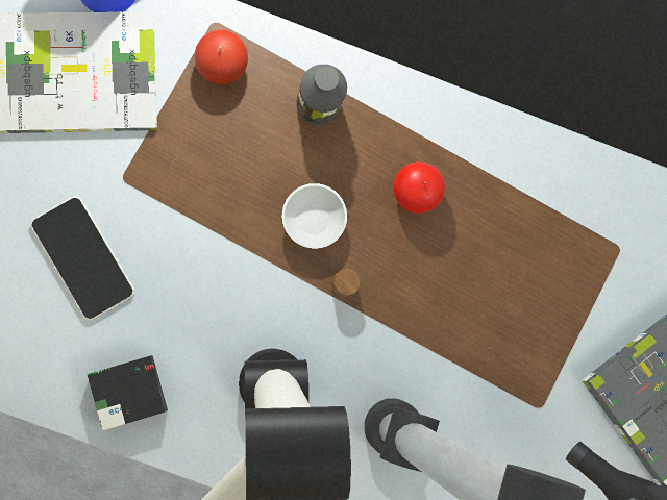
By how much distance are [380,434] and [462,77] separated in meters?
1.152

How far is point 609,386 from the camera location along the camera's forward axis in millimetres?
1165

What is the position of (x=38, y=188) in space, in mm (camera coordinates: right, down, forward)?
(-394, -83, 1137)

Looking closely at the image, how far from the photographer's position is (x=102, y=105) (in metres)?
1.141

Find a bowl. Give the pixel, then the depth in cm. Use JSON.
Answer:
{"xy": [314, 216], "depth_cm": 116.7}

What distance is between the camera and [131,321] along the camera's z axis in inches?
44.67

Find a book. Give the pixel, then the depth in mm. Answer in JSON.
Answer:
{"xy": [65, 72], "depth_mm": 1140}

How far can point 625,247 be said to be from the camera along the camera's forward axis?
1.214 meters

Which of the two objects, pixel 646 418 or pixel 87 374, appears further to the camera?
pixel 646 418

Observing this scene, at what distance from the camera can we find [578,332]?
3.923 ft

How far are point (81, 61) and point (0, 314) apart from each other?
0.352 m

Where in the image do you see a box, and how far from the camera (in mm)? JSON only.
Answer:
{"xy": [127, 393], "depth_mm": 1098}

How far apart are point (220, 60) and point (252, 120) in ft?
0.325

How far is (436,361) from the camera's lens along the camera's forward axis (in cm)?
117.2

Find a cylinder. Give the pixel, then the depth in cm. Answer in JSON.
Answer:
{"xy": [345, 282], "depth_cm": 112.9}

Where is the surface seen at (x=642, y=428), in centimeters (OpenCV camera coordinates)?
(41.8, 24.2, 116.5)

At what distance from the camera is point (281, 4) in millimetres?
1987

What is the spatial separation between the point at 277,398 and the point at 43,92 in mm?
614

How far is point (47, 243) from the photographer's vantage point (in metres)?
1.124
